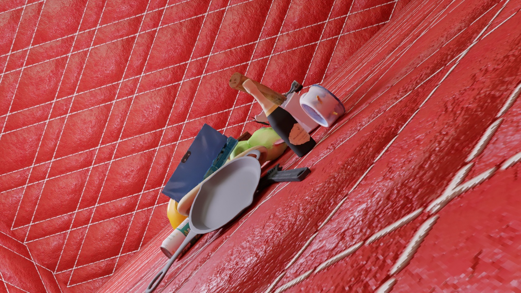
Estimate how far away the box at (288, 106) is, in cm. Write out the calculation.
Edge pixels: (257, 120), (298, 94)
True size ~ 12.1 cm
Size in pixels = sqrt((298 - 257)**2 + (120 - 94)**2) = 49 px
Focal length ~ 370 px
Depth = focal length * true size / size in pixels = 370 * 12.1 / 49 = 91.4 cm
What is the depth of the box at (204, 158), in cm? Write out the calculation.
Edge pixels: (221, 133), (176, 201)
True size ~ 21.6 cm
Size in pixels = sqrt((221 - 176)**2 + (201 - 133)**2) = 82 px
Depth = focal length * true size / size in pixels = 370 * 21.6 / 82 = 97.5 cm
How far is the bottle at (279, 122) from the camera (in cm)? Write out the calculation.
Edge pixels: (244, 81), (309, 151)
True size ~ 18.8 cm
Size in pixels = sqrt((309 - 244)**2 + (151 - 81)**2) = 96 px
Depth = focal length * true size / size in pixels = 370 * 18.8 / 96 = 72.5 cm
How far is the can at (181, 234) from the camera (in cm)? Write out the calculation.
Edge pixels: (160, 247), (188, 219)
True size ~ 9.5 cm
Size in pixels = sqrt((188 - 160)**2 + (247 - 219)**2) = 40 px
Depth = focal length * true size / size in pixels = 370 * 9.5 / 40 = 87.9 cm
